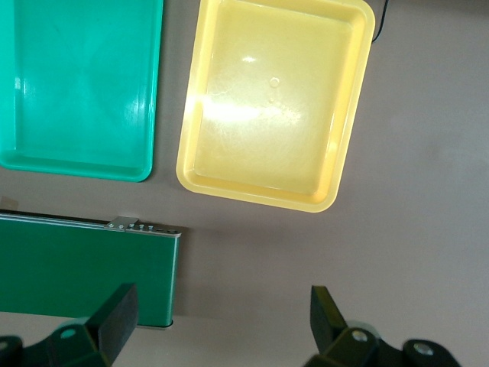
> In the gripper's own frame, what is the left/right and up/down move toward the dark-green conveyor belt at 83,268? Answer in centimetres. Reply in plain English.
The alignment correction needed for the dark-green conveyor belt at 83,268 in the gripper frame is 23.6 cm left and 10.1 cm down.
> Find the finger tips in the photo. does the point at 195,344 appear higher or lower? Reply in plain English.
In the photo, the point at 195,344 appears lower than the finger tips.
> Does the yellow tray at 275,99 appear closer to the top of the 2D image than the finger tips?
Yes.
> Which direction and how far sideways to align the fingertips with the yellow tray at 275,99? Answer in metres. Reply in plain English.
The left/right gap between the gripper fingers and the yellow tray at 275,99 measures 0.061 m right.
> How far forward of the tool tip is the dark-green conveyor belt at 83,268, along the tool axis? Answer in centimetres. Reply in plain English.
The remaining forward travel before the fingers are even with the dark-green conveyor belt at 83,268 is 27.8 cm.
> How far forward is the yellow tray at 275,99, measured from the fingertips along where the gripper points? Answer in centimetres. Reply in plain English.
Projected onto the approach axis, the distance from the fingertips to the yellow tray at 275,99 comes to 34.0 cm.
